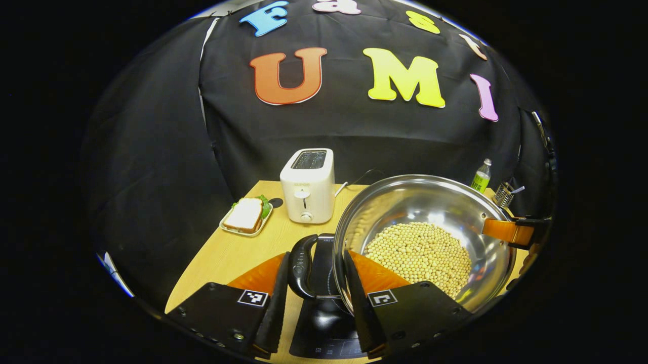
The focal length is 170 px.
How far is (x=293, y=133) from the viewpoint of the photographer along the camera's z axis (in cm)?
61.1

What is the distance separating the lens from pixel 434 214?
0.22 m

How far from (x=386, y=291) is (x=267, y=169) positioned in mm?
698

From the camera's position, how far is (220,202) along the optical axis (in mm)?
637

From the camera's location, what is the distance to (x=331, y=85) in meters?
0.51

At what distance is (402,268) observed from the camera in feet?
0.54

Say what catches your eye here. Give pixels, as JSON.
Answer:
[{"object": "induction cooktop", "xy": [324, 324]}]

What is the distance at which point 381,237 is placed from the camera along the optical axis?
0.682ft

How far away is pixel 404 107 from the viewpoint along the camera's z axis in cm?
51.7

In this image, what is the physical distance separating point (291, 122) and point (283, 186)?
0.36m

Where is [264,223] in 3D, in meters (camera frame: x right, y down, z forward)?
(-0.156, 0.116, 0.402)

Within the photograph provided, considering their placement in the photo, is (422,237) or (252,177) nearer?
(422,237)

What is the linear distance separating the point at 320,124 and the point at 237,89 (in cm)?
39.9

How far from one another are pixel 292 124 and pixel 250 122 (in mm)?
178

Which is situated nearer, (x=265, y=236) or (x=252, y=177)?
(x=265, y=236)

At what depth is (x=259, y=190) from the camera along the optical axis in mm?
586

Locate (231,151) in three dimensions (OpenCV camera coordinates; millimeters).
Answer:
(-406, -167, 623)

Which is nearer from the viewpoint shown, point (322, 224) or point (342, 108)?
point (322, 224)
